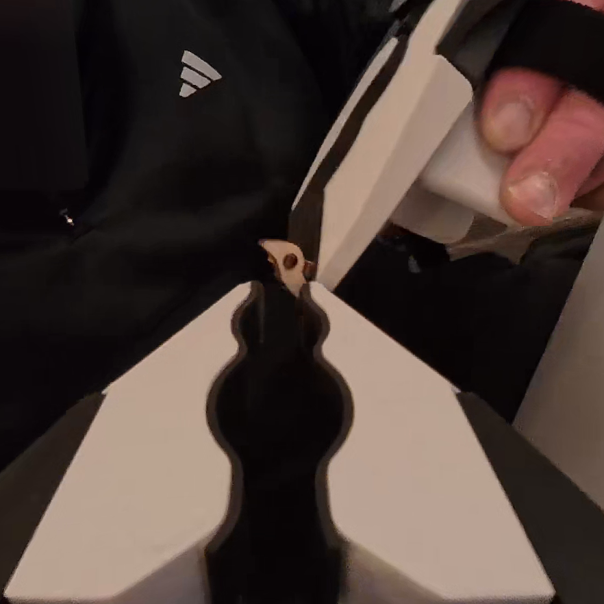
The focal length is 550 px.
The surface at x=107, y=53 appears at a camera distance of 31 centimetres.
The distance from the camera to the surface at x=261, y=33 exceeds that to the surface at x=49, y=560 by 29 centimetres.
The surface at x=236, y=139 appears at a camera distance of 34 centimetres.
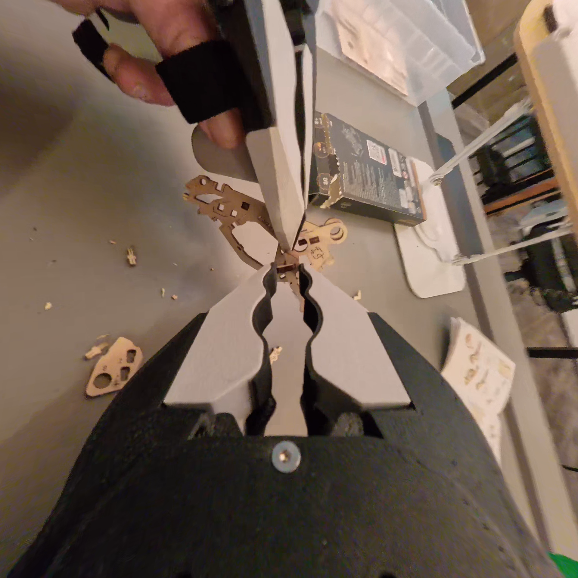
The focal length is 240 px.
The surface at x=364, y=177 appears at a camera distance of 27 centimetres.
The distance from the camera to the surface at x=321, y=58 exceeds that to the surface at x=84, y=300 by 18 centimetres.
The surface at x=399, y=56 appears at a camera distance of 36 centimetres.
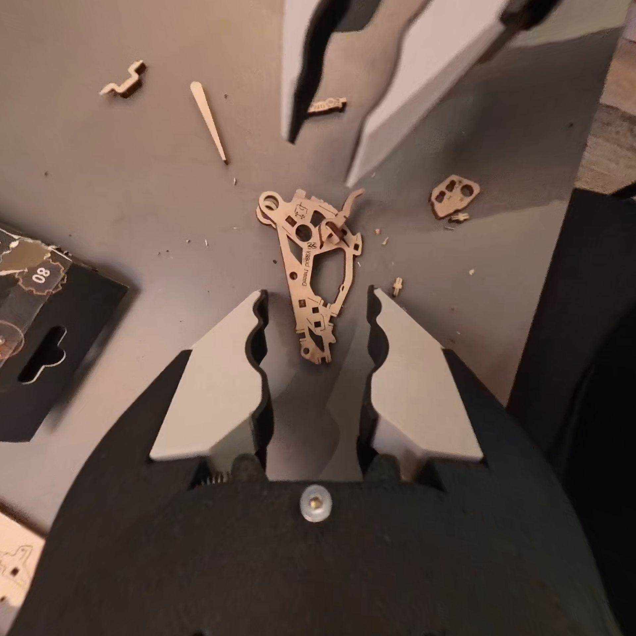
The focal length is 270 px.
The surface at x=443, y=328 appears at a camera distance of 16 centimetres.
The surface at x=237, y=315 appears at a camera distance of 11 centimetres.
